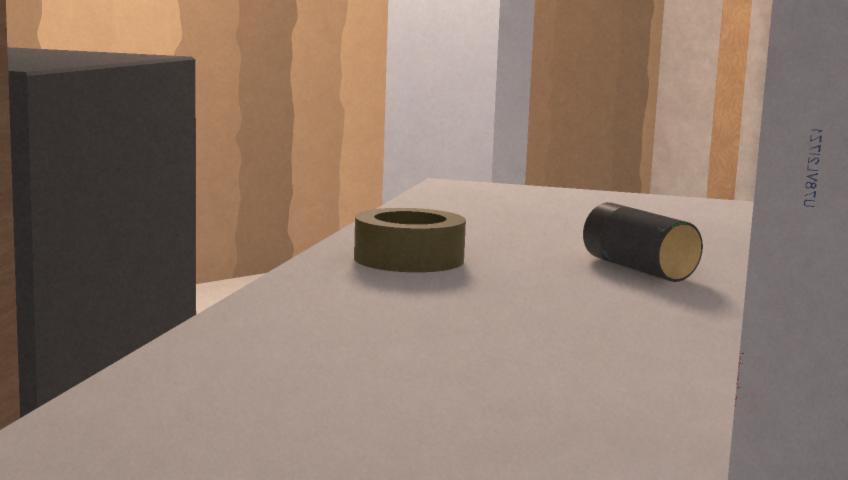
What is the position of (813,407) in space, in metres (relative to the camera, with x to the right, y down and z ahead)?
(0.079, 0.034, 0.240)

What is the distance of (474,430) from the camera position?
12.58 inches

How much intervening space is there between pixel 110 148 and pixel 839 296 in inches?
52.11

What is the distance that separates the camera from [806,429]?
241 mm

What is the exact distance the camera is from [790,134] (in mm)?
232

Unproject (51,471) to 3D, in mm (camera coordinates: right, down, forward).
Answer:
(-89, 55, 283)

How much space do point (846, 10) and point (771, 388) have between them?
0.252 ft

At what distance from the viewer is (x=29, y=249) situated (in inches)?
51.69

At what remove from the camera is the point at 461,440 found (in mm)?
312

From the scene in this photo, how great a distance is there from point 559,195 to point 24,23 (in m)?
2.48

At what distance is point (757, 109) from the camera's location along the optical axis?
4.42m

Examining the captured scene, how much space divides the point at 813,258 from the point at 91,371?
4.374 ft

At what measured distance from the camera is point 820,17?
22.7 cm

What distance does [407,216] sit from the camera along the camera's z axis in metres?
0.54

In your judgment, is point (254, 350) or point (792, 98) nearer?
point (792, 98)

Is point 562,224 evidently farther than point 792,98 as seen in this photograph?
Yes

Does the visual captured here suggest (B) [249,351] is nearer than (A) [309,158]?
Yes
